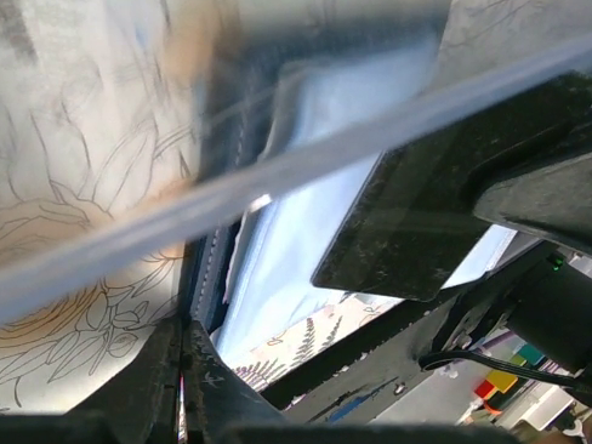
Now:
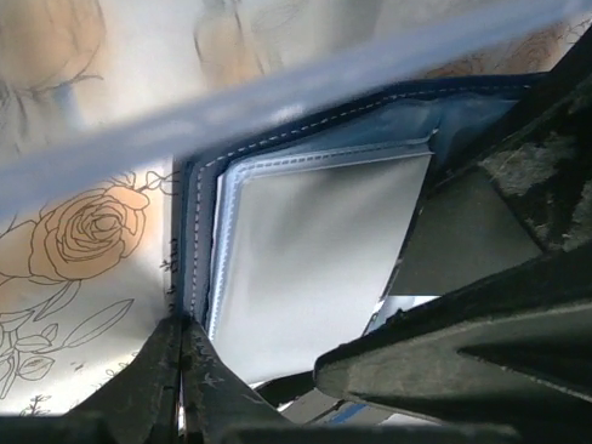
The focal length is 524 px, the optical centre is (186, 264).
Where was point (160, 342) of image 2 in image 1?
on the gripper
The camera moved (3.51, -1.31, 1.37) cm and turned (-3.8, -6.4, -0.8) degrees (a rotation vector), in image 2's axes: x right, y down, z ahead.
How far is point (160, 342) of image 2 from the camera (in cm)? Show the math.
Match in image 1: it moves with the camera, so can't triangulate
Depth by eye ≈ 12.0 cm
